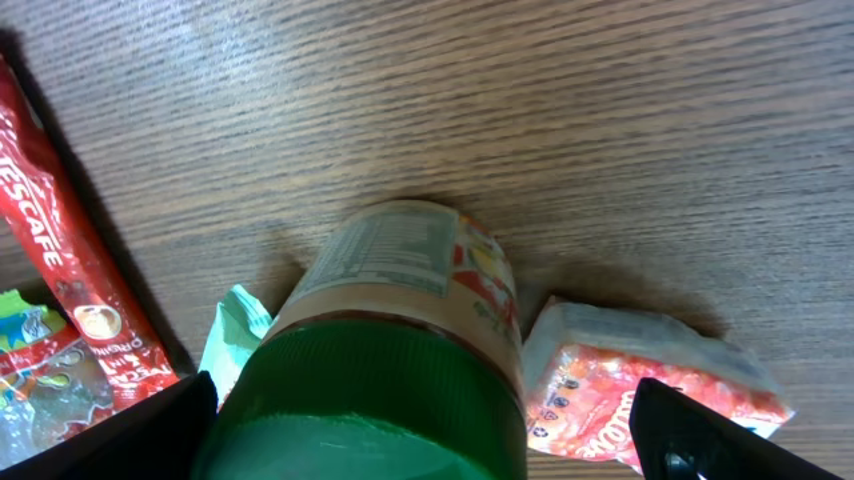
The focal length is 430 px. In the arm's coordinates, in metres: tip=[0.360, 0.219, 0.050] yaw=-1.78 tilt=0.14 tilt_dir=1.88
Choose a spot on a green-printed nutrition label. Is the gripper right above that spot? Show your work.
Green-printed nutrition label: pixel (390, 248)
Going straight down, the gripper lands at: (445, 254)
Gap right in the image ≈ -0.012 m
Gap up in the image ≈ 0.022 m
Image right, in the arm's axes = (cos(yaw), sin(yaw)) = (cos(-1.78), sin(-1.78)) = (-0.208, -0.978)
Image up, in the arm's axes = (-sin(yaw), cos(yaw)) = (0.978, -0.208)
Move = gap right · image right + gap up · image up = -0.012 · (-0.208, -0.978) + 0.022 · (0.978, -0.208) = (0.024, 0.007) m
Target = tip + move = (0.360, 0.219) + (0.024, 0.007) = (0.384, 0.226) m
Length of the move = √(0.024² + 0.007²) = 0.025 m
Lined up (within 0.02 m)? 0.025 ≥ 0.02, so no
